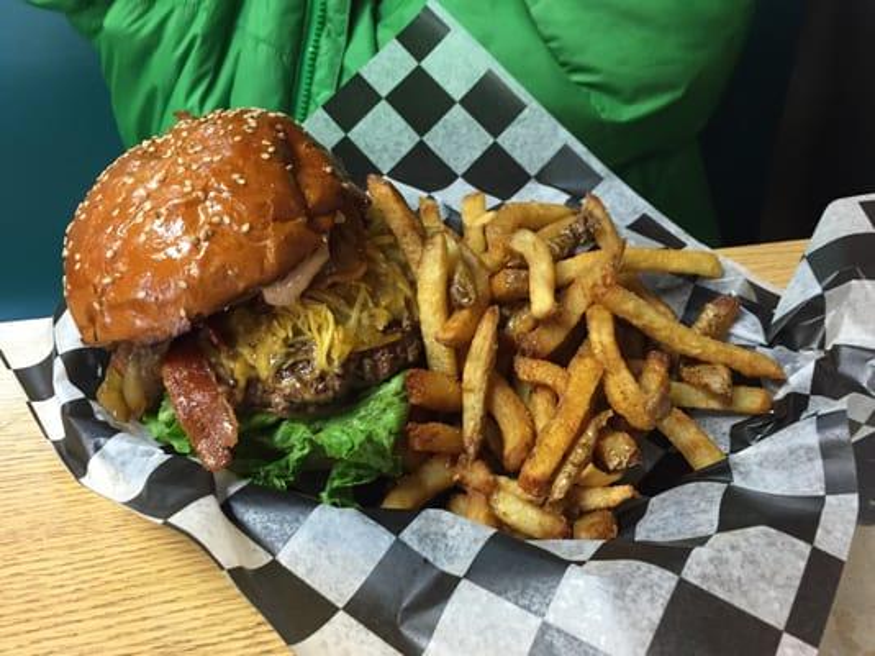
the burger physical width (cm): 12
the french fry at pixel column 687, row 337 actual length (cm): 8
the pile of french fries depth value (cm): 54
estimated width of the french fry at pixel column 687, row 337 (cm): 1
